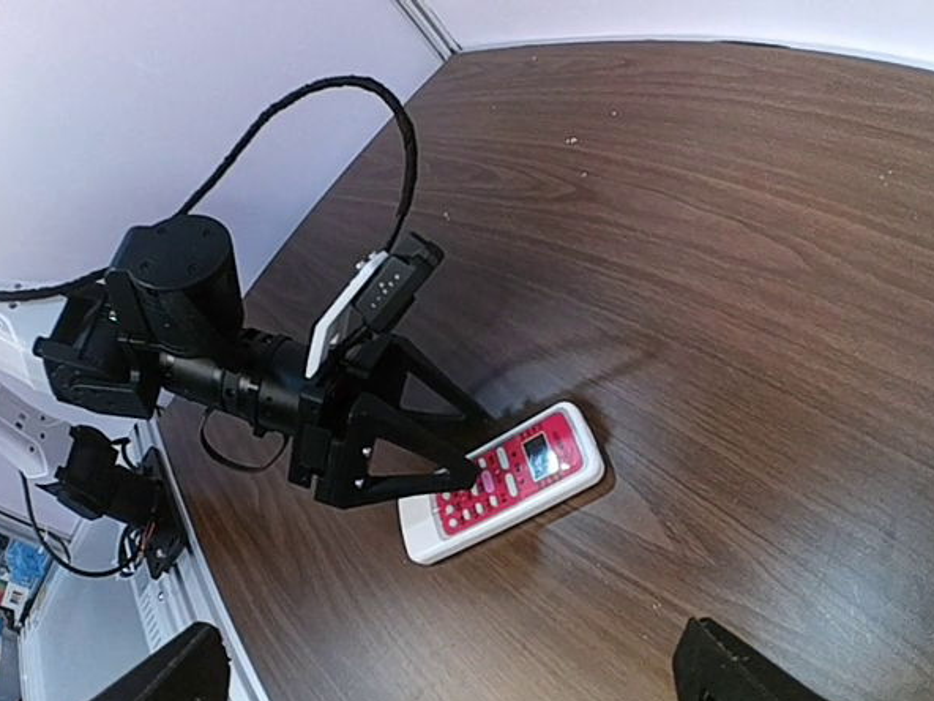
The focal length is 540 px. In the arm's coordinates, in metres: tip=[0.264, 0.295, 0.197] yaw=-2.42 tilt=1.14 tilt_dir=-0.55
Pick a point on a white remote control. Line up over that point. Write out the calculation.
White remote control: pixel (548, 458)
Where the gripper would land: (662, 677)
Gap right in the picture ≈ -0.042 m
Gap up in the picture ≈ 0.129 m
Picture right, in the arm's axes = (cos(yaw), sin(yaw)) = (cos(-2.42), sin(-2.42)) = (-0.751, -0.661)
Picture up, in the arm's axes = (-sin(yaw), cos(yaw)) = (0.661, -0.751)
Move = gap right · picture right + gap up · picture up = -0.042 · (-0.751, -0.661) + 0.129 · (0.661, -0.751) = (0.117, -0.069) m
Target = tip + move = (0.264, 0.295) + (0.117, -0.069) = (0.381, 0.226) m
Distance to move = √(0.117² + (-0.069)²) = 0.136 m
Lined up before moving (within 0.02 m)? 0.136 ≥ 0.02, so no
